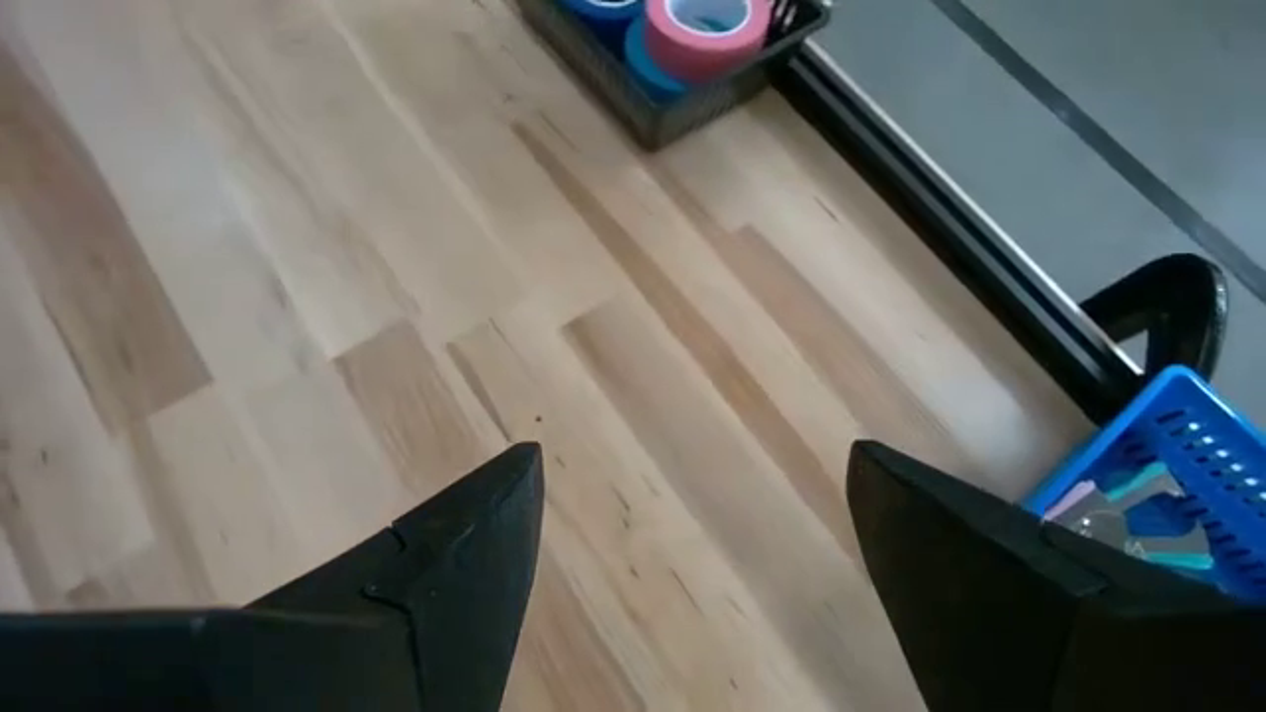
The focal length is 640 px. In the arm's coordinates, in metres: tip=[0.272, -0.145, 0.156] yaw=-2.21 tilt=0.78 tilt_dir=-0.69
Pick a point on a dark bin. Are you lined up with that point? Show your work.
Dark bin: pixel (681, 30)
Spot straight below the gripper: (649, 566)
Gap right in the picture ≈ 0.012 m
Gap up in the picture ≈ 0.237 m
Picture right, in the arm's axes = (cos(yaw), sin(yaw)) = (cos(-2.21), sin(-2.21)) = (-0.597, -0.803)
Picture up, in the arm's axes = (-sin(yaw), cos(yaw)) = (0.803, -0.597)
Move = gap right · picture right + gap up · picture up = 0.012 · (-0.597, -0.803) + 0.237 · (0.803, -0.597) = (0.183, -0.151) m
Goal = tip + move = (0.272, -0.145) + (0.183, -0.151) = (0.455, -0.296) m
Length of the move = √(0.183² + (-0.151)²) = 0.237 m
Lined up (within 0.02 m)? 0.237 ≥ 0.02, so no
